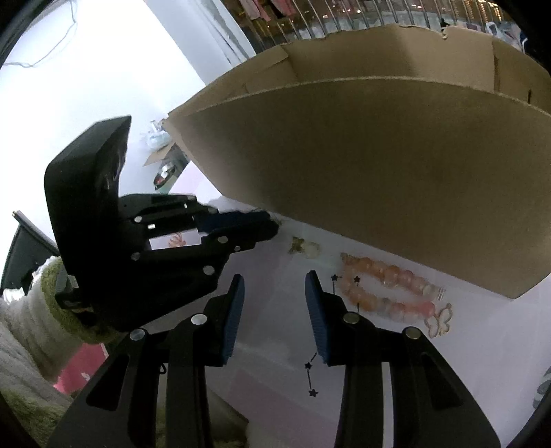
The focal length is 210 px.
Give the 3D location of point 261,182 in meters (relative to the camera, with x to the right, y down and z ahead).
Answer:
(-0.008, -0.034, 0.156)

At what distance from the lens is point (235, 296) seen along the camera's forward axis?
9.4cm

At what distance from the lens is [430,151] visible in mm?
51

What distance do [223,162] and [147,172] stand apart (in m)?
1.53

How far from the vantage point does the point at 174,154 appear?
1.18 metres

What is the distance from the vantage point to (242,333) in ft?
0.47

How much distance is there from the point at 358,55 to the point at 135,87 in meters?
1.61

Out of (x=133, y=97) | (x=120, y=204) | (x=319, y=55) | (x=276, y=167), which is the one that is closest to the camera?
(x=276, y=167)

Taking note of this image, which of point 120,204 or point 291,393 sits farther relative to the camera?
point 120,204

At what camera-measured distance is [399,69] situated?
164mm

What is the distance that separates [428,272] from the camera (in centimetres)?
10.7

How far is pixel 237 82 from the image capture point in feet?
0.72

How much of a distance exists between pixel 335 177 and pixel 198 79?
128.5 cm

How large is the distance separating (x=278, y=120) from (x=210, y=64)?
133.7cm

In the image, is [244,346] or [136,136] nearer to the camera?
[244,346]

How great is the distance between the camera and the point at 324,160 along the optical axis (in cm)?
9.1

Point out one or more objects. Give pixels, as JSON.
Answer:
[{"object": "peach bead bracelet", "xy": [385, 289]}]

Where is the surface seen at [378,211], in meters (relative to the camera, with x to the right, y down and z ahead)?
(0.054, -0.009, 0.099)
